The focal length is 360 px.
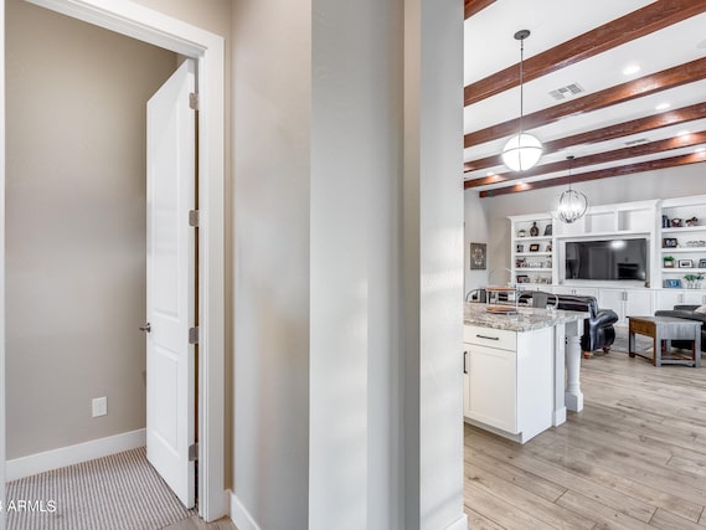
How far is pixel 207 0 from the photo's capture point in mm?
1939

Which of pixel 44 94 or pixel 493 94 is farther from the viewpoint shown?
pixel 493 94

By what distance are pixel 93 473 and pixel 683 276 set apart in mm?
9805

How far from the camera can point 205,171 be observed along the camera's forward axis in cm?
197

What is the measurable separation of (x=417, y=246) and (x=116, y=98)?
2.55 m

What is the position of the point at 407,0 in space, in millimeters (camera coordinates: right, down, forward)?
(243, -1162, 1586)

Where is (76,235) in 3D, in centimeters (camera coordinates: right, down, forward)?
(-189, -20, 256)

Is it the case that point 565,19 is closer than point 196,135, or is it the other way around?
point 196,135

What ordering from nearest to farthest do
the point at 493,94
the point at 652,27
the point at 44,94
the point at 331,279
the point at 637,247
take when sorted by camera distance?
the point at 331,279 → the point at 44,94 → the point at 652,27 → the point at 493,94 → the point at 637,247

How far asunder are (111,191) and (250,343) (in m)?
1.76

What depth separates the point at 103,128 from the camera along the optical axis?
2643 mm

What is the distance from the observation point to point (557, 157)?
6.99 m

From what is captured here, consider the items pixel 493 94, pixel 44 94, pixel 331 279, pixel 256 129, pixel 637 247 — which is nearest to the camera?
pixel 331 279

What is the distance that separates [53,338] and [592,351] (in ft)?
20.2

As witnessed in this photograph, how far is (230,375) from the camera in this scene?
2007mm

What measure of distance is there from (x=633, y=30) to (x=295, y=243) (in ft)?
12.0

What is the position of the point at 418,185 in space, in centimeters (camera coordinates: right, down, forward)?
(29, -34, 156)

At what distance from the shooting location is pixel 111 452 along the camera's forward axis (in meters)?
2.64

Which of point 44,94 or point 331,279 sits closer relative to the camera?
point 331,279

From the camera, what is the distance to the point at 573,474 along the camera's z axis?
230 centimetres

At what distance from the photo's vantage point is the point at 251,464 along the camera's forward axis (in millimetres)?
1788

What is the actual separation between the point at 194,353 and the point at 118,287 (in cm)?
114

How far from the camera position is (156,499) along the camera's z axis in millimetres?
2135
